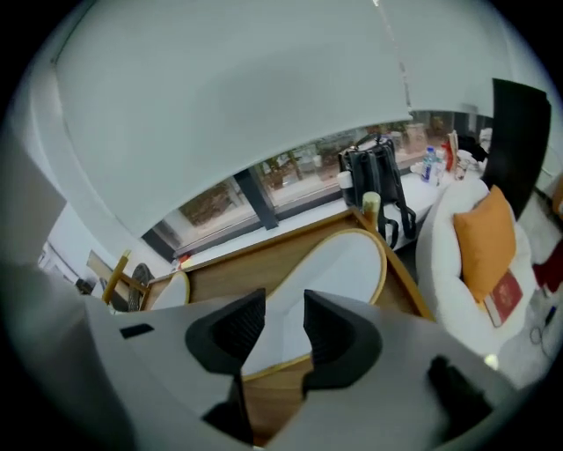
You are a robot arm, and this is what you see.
**Would point (191,298) be farther from the viewpoint than point (368,233)?**
Yes.

**Which one is farther, camera-wise: point (202,210) or point (367,136)? Answer in a sentence.**
The farther one is point (202,210).

**What is the distance between the camera and point (198,176), in centimeters? Round it. Answer in a sentence.**
That's 49cm.

**Tell me how far into the scene point (217,140) sits, measured from the camera. (Unit: centimeters) Round it. Tell me briefly.**
Somewhere near 42cm.

**Where along the depth axis is point (365,166), counting from the camera, in centimeters? Round it. Tell me briefly.**
Roughly 45cm from the viewpoint.

**Say how far point (367,136) is from point (368,233). (Unit: centimeters) Round it. Tell me briefly.**
Around 47cm.

